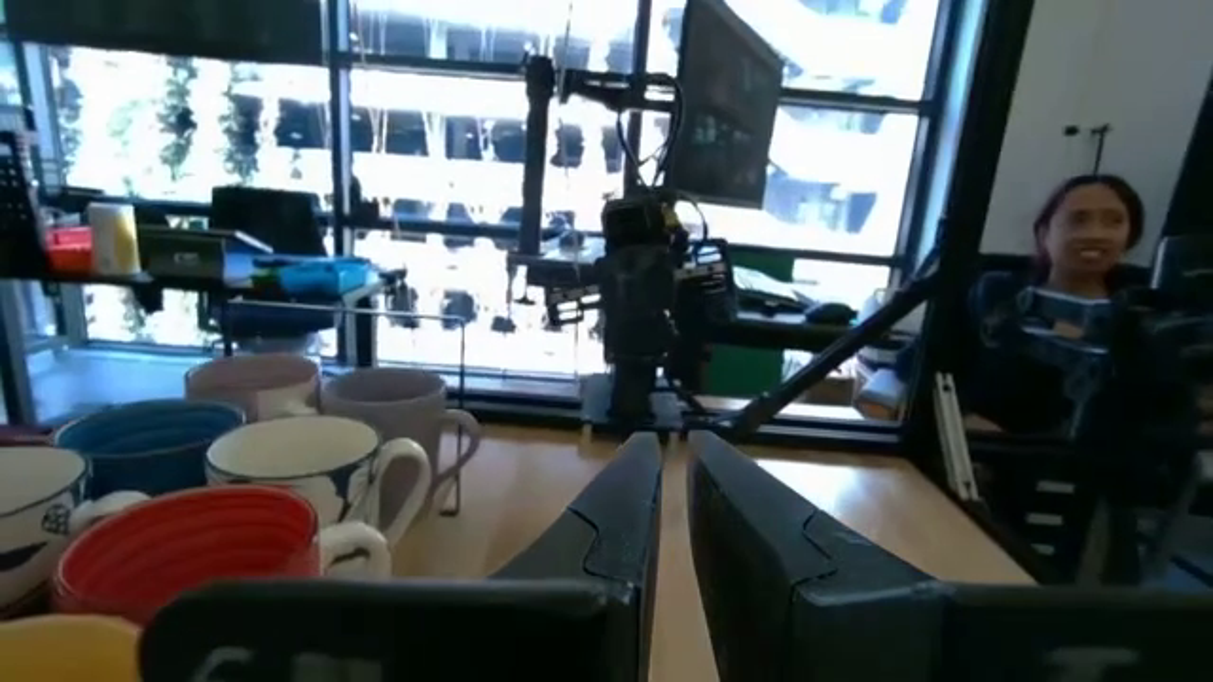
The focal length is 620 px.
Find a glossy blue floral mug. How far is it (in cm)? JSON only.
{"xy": [317, 455], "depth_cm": 31.5}
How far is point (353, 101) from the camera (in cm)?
310.5
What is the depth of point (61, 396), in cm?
276.6
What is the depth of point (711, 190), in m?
1.251
